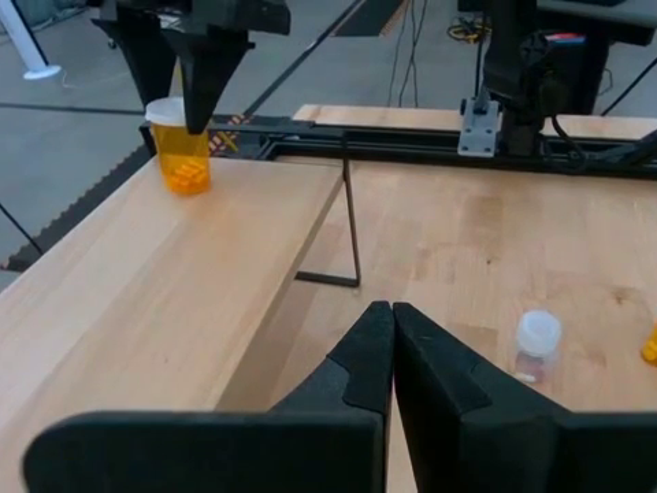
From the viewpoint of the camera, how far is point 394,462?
0.333 metres

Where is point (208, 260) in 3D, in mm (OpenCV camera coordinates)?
(-83, 10, 314)

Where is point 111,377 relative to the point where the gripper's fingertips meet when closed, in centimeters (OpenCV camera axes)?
(-13.5, 5.2, 14.0)

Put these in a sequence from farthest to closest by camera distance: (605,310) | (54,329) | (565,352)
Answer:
1. (605,310)
2. (565,352)
3. (54,329)

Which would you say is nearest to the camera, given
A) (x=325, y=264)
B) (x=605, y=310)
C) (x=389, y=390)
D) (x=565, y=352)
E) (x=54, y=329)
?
(x=389, y=390)

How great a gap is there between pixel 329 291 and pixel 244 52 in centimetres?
24.8

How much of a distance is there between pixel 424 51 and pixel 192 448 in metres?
3.592

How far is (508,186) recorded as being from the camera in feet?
1.890

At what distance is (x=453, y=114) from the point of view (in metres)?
0.732

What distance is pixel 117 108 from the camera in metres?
3.054

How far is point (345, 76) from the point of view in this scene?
3.075 metres

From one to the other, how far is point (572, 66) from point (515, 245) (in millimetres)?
1416

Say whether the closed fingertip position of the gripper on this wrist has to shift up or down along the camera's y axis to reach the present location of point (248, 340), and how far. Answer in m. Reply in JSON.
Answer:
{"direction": "down", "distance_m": 0.034}

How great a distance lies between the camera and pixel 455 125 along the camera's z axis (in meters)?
0.702

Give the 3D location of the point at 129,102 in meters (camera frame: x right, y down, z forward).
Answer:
(-1.372, -0.999, 3.132)

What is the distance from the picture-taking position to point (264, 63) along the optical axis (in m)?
3.404

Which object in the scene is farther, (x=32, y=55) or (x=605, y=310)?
(x=32, y=55)

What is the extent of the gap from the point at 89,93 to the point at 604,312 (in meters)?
3.732

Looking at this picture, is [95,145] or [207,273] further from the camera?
[95,145]

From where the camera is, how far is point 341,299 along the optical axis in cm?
46.6

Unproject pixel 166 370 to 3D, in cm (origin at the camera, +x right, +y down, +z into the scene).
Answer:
(-8.9, 6.8, 24.8)

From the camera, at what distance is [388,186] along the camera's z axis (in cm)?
61.0

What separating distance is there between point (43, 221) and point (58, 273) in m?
2.153

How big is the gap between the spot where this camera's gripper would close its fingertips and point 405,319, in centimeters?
1.5

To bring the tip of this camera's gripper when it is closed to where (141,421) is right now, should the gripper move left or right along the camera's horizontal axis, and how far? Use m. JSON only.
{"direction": "left", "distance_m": 0.031}

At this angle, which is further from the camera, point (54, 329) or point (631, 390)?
point (631, 390)

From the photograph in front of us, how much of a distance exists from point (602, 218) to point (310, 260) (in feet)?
1.149
